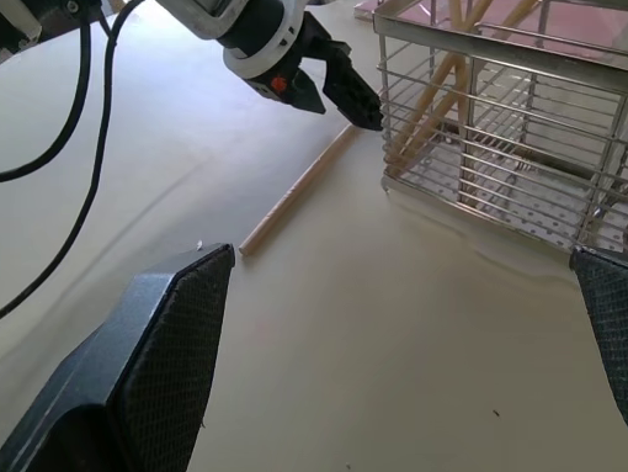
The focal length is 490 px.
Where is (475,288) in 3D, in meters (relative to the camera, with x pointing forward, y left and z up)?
(0.294, -0.099, -0.032)

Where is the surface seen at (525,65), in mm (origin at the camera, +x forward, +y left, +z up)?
(217, -98, 78)

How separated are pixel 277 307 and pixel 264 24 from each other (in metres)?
0.18

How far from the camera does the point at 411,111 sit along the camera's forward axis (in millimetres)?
321

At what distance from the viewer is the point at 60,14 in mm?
247

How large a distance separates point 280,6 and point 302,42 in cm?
3.0

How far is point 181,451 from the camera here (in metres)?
0.07

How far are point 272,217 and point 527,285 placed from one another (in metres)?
0.18

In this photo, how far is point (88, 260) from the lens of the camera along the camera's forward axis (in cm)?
36.0

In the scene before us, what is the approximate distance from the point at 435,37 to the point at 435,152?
120 mm

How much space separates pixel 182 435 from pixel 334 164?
1.113 ft

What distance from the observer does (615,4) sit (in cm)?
24.0

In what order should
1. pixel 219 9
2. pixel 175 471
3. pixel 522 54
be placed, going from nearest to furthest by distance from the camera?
pixel 175 471, pixel 522 54, pixel 219 9

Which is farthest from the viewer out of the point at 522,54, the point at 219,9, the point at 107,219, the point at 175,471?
the point at 107,219

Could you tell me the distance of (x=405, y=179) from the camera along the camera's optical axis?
36.5 cm

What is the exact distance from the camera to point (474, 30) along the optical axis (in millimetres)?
271

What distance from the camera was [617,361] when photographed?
0.273ft

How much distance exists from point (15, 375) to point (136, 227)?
5.06 inches

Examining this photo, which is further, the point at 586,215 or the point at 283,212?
the point at 283,212

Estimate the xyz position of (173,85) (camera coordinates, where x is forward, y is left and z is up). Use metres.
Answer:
(0.534, 0.156, 0.166)

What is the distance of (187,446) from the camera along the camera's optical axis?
75 millimetres

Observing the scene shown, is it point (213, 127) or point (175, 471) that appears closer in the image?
point (175, 471)

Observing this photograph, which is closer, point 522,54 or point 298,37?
point 522,54
